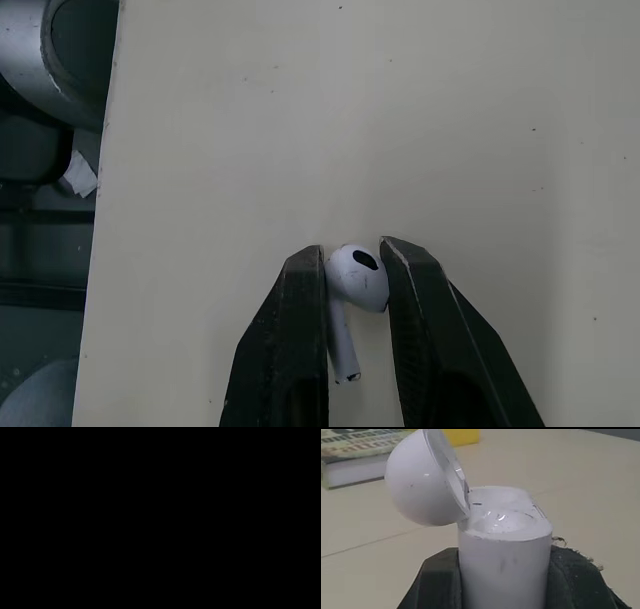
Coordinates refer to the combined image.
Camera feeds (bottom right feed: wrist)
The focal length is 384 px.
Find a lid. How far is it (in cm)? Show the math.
Position in the image: (422, 475)
Edge pixels: (407, 436), (443, 525)
Size in pixels = √((443 − 407)² + (525 − 436)²) = 96 px
True size ≈ 2.0 cm
Depth = focal length × true size / size in pixels = 384 × 2.0 / 96 = 8.0 cm
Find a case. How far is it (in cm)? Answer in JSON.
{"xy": [498, 578], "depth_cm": 7.7}
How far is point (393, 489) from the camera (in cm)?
7.7
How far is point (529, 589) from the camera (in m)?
0.079
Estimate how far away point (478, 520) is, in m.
0.080
